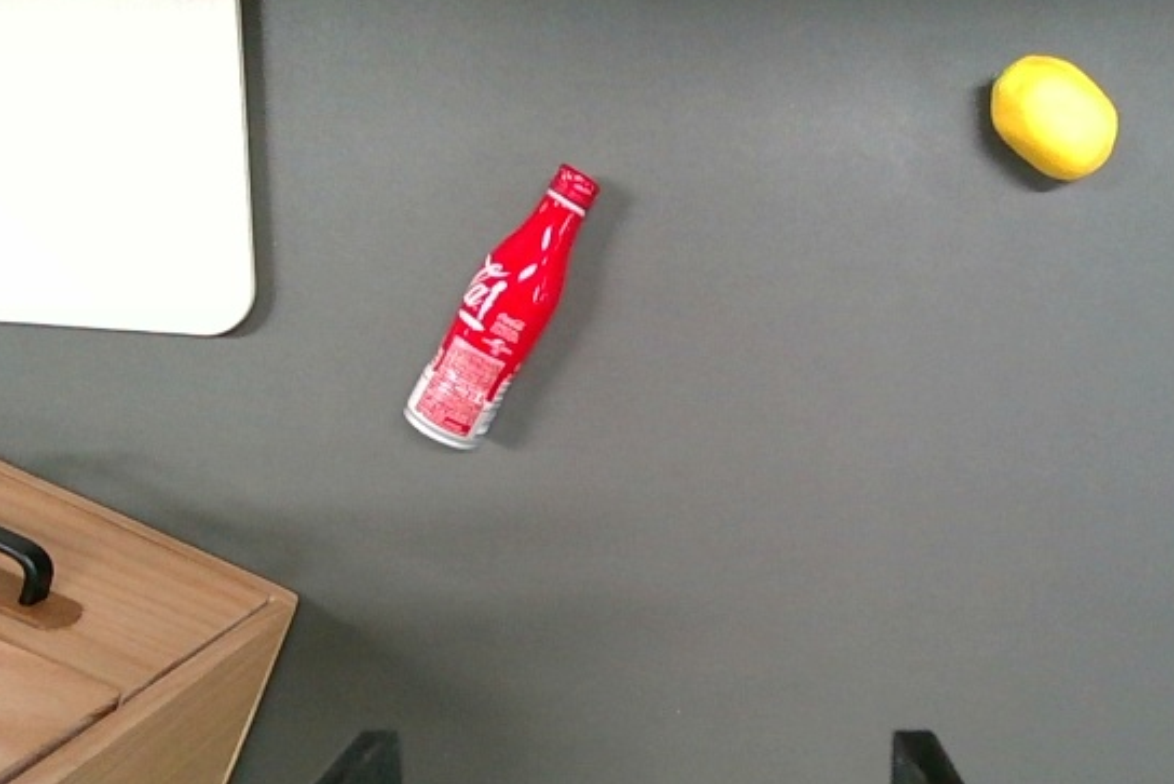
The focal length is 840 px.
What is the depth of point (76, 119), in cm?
52.9
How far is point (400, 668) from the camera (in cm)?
60.2
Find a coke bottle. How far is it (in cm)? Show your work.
Pixel: (514, 292)
Edges: (434, 437), (581, 172)
Size in the image = √((581 − 434)² + (437 − 172)²) = 303 px
Actual size ≈ 18.7 cm
Depth = focal length × actual size / size in the image = 840 × 18.7 / 303 = 51.8 cm
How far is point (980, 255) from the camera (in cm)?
53.7
